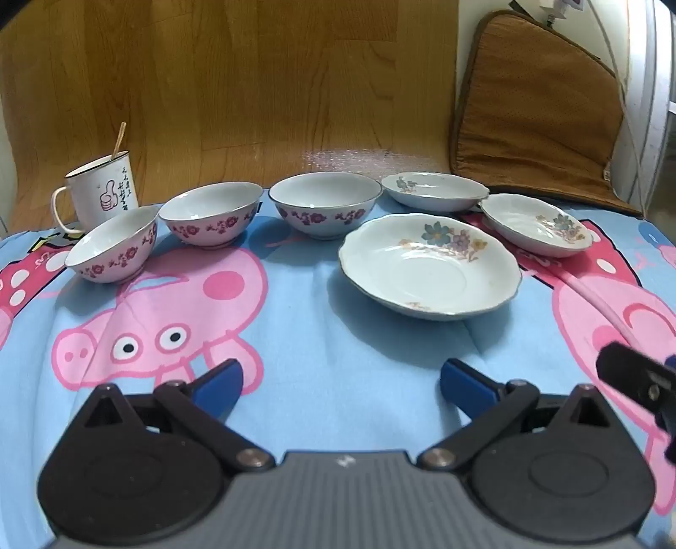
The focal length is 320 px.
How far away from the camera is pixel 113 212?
0.905 ft

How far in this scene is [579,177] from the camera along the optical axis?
408mm

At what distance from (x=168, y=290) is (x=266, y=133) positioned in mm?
272

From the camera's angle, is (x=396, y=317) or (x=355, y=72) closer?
(x=396, y=317)

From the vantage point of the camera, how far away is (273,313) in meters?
0.18

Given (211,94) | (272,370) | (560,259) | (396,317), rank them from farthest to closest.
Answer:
(211,94) > (560,259) > (396,317) > (272,370)

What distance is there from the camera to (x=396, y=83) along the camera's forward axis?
0.35m

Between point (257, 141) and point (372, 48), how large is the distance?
0.648 ft

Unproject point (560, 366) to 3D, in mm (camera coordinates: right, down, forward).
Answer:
(122, 44, 145)

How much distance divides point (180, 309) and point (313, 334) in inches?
3.58

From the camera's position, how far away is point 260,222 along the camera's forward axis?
11.02 inches

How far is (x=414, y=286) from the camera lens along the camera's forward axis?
19.9 cm

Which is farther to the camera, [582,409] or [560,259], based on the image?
[560,259]

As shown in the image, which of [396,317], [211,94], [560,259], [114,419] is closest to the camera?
[114,419]

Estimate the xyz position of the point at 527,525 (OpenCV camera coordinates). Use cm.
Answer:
(3.1, 4.0, 3.5)

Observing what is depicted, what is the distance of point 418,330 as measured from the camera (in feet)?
0.56

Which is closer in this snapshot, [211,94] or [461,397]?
[461,397]

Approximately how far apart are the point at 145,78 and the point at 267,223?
0.30m

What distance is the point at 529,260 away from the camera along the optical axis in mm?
228

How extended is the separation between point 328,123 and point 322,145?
0.03 m

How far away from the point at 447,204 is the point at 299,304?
0.568 feet

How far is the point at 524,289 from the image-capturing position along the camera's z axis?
7.76 inches

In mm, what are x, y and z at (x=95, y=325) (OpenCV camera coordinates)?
(-175, 25, 167)
